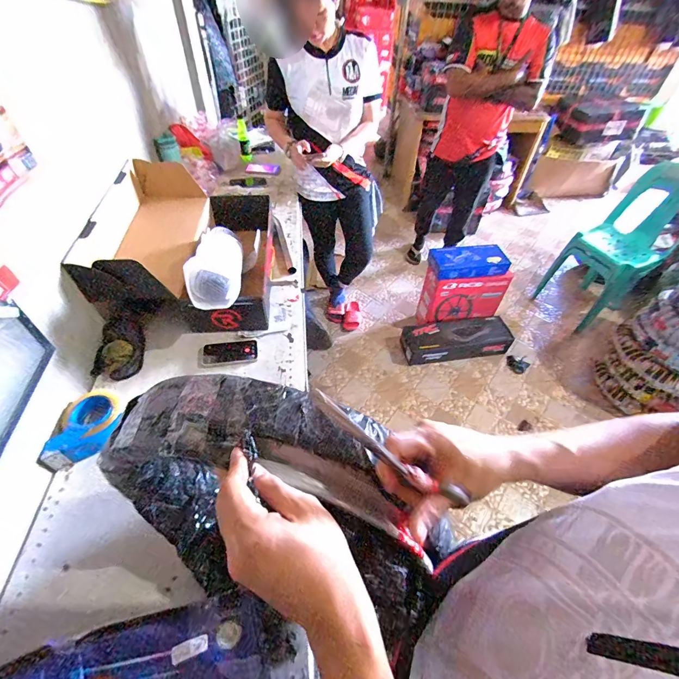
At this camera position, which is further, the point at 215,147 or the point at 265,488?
the point at 215,147

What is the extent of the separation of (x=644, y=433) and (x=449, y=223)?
234.3cm

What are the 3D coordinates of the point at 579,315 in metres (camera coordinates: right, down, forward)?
(1.453, -0.143, 2.134)

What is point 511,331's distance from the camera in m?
1.95

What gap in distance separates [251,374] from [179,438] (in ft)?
1.87

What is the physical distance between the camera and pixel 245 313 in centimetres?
95.3

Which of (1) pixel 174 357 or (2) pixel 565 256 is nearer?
(1) pixel 174 357

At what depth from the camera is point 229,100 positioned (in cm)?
198.8

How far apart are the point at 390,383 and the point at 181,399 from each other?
1.46m

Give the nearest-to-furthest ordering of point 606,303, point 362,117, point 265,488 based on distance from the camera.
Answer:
point 265,488 < point 362,117 < point 606,303

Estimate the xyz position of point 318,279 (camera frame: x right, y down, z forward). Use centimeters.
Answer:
(-12.1, -34.5, 203.6)

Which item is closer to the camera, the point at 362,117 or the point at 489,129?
the point at 362,117

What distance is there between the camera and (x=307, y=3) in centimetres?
106.1

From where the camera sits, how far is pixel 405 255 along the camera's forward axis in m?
2.36

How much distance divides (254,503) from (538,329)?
2.14m

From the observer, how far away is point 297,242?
1301 millimetres

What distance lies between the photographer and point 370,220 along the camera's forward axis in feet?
5.34

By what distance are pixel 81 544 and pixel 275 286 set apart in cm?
77.8

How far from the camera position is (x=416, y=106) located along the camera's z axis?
242.6 cm

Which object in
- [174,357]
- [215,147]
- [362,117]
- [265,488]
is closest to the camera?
[265,488]

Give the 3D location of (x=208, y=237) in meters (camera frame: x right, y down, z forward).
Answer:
(-0.381, -0.296, 1.021)

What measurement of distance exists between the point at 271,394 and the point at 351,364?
4.781 feet

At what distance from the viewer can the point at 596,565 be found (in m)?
0.24
